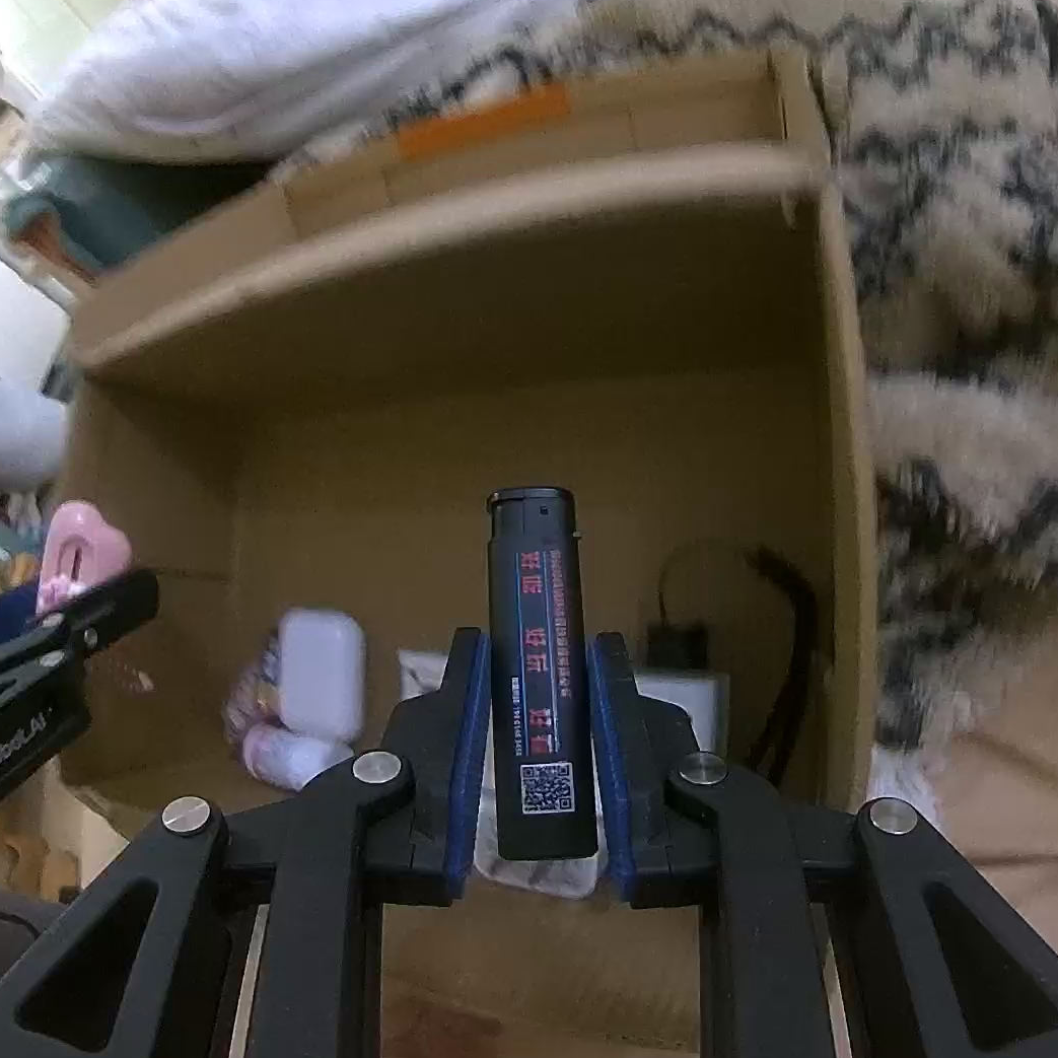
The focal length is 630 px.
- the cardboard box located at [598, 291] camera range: 16.3 cm.
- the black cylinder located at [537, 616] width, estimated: 1.7 cm.
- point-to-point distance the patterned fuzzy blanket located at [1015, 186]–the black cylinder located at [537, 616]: 22.5 cm.
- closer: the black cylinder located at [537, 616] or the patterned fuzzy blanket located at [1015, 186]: The black cylinder.
